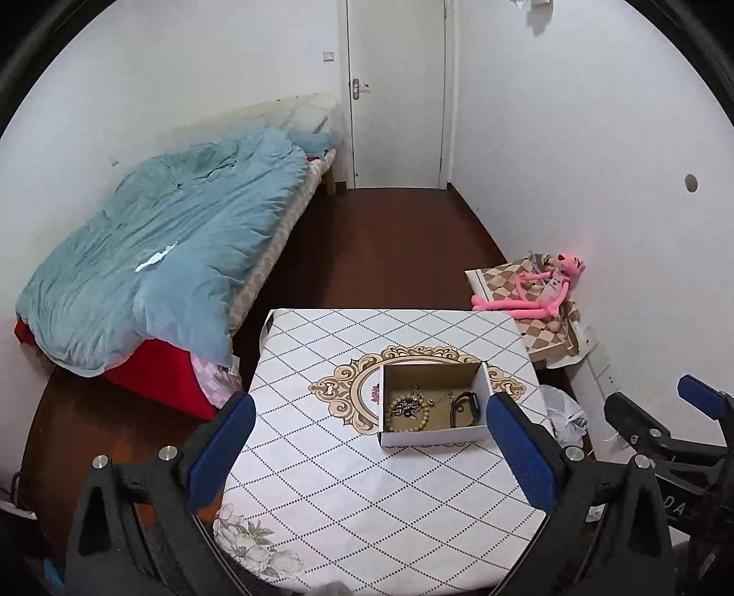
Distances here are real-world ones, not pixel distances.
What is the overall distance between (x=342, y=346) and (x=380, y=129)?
86.62 inches

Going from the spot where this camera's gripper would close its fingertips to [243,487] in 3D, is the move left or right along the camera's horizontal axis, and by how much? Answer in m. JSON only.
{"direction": "left", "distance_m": 0.202}

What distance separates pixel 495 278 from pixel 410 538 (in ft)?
3.25

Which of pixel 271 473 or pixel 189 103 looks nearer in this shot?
pixel 271 473

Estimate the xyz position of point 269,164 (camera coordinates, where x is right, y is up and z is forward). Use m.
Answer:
(-0.506, 0.748, 1.229)

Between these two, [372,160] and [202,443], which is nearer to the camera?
[202,443]

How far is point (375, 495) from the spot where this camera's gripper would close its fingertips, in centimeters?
33.6

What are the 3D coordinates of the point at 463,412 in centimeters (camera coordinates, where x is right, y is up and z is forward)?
(16.8, -18.0, 45.5)

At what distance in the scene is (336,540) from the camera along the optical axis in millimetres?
307

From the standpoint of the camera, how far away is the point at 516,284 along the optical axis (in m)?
1.01

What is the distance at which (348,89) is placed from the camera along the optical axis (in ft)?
5.81

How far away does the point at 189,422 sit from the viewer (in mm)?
863

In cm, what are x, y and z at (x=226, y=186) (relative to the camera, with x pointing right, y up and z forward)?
(-65.1, 57.4, 108.4)

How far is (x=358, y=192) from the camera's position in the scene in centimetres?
239.7

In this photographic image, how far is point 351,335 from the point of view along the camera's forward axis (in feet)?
1.95

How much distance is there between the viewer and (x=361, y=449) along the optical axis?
0.42m

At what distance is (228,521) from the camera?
1.016 feet

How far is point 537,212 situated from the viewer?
1.06 m

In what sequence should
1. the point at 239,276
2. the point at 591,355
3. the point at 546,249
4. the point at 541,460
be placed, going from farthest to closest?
the point at 546,249, the point at 591,355, the point at 239,276, the point at 541,460

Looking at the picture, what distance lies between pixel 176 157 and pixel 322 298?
1.65 meters

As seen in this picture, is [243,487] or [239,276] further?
[239,276]

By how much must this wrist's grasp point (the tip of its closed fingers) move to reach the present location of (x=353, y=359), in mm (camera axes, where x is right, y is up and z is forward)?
(-29, -60, 421)

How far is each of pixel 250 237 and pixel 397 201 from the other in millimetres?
1735

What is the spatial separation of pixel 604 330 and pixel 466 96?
6.358 feet

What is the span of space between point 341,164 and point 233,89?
4.111 ft

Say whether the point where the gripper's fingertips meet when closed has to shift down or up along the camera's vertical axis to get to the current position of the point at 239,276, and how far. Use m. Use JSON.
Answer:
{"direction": "up", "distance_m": 0.126}

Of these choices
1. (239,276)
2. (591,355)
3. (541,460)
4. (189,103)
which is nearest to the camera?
(541,460)
